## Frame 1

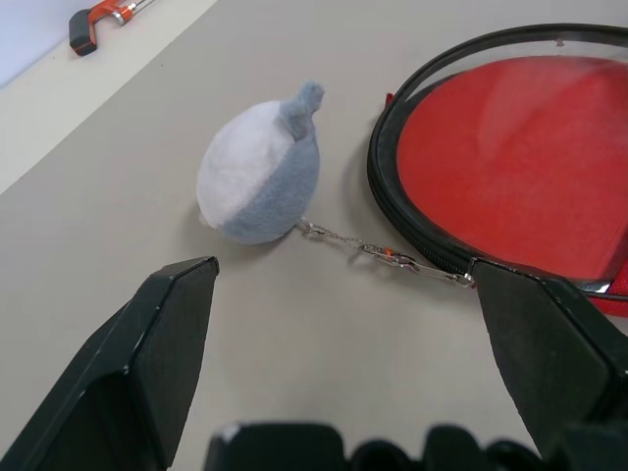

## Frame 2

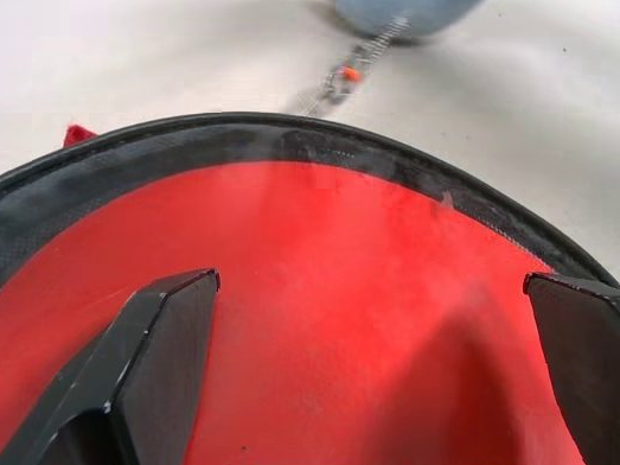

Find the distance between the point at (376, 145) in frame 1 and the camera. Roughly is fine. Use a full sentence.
Looking through the camera, the point at (376, 145) in frame 1 is about 24 centimetres away.
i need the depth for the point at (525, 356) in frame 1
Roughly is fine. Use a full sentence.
Measured from the camera, the point at (525, 356) in frame 1 is 8 centimetres away.
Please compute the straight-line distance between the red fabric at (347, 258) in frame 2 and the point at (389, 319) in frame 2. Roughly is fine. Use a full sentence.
distance from the red fabric at (347, 258) in frame 2 to the point at (389, 319) in frame 2 is roughly 2 centimetres
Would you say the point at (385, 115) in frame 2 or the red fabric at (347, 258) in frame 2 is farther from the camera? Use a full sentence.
Of the point at (385, 115) in frame 2 and the red fabric at (347, 258) in frame 2, the more distant from the viewpoint is the point at (385, 115) in frame 2.
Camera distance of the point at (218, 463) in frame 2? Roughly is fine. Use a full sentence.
The point at (218, 463) in frame 2 lies at roughly 9 centimetres from the camera.
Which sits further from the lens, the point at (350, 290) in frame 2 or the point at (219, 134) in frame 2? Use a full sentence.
Of the point at (219, 134) in frame 2 and the point at (350, 290) in frame 2, the more remote from the camera is the point at (219, 134) in frame 2.
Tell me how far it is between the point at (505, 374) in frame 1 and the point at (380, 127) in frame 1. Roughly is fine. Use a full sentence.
The actual distance between the point at (505, 374) in frame 1 and the point at (380, 127) in frame 1 is close to 19 centimetres.
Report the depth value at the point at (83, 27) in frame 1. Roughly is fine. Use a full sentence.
Along the camera's viewing axis, the point at (83, 27) in frame 1 is 53 centimetres out.
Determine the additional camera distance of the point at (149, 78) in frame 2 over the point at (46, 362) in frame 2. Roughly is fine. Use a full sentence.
The depth offset of the point at (149, 78) in frame 2 relative to the point at (46, 362) in frame 2 is 11 centimetres.
